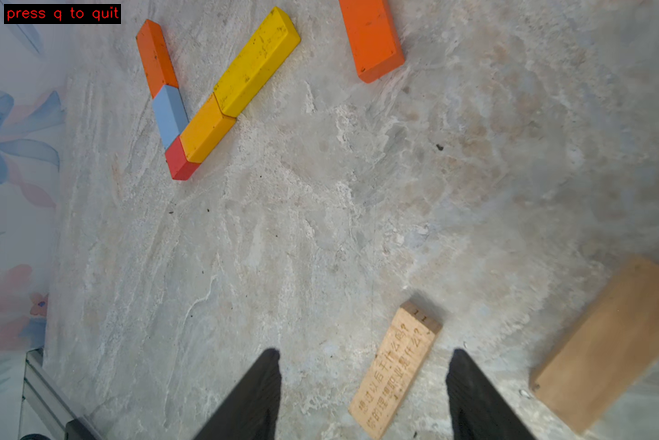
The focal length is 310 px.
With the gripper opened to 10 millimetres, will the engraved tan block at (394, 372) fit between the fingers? no
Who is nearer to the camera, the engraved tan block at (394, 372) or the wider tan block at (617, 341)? the wider tan block
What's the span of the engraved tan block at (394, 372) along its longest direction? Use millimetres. 79 millimetres
